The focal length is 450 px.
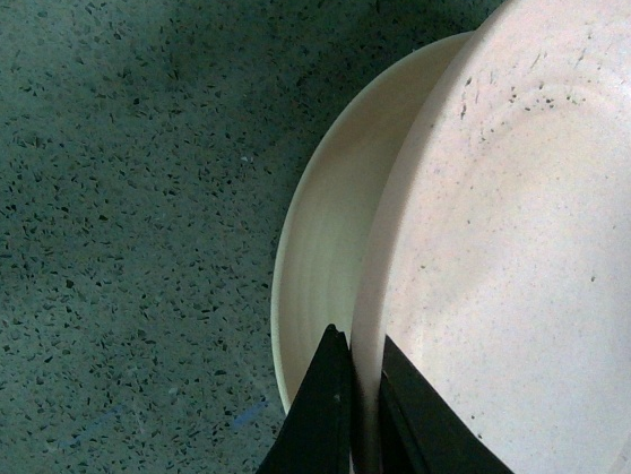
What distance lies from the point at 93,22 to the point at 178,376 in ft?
0.428

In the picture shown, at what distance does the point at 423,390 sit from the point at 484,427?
7.2 centimetres

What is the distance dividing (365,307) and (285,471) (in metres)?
0.032

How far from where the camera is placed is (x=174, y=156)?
6.52 inches

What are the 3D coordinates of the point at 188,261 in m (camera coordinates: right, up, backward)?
(-0.047, -0.009, -0.167)

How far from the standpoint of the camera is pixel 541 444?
147 millimetres

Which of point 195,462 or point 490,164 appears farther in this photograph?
point 195,462

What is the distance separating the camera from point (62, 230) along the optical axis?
15.3 centimetres

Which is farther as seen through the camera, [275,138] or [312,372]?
[275,138]

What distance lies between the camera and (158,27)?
0.165m

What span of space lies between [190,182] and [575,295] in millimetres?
139

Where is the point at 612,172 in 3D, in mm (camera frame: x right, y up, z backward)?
(101, 22, -155)

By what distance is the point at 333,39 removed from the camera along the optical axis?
7.40 inches

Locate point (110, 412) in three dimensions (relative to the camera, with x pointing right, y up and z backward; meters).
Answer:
(-0.073, -0.062, -0.157)

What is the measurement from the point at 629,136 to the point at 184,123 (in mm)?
157

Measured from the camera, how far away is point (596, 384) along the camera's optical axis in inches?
6.20

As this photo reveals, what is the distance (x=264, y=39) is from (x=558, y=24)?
10.5cm

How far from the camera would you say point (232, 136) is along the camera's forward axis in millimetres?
173

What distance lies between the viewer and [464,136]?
0.120 metres

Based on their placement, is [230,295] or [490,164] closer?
[490,164]

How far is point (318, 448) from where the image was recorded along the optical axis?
0.064 m

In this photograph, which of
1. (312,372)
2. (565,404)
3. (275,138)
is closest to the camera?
(312,372)

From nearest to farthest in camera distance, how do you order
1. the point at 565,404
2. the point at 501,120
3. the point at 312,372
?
the point at 312,372 < the point at 501,120 < the point at 565,404
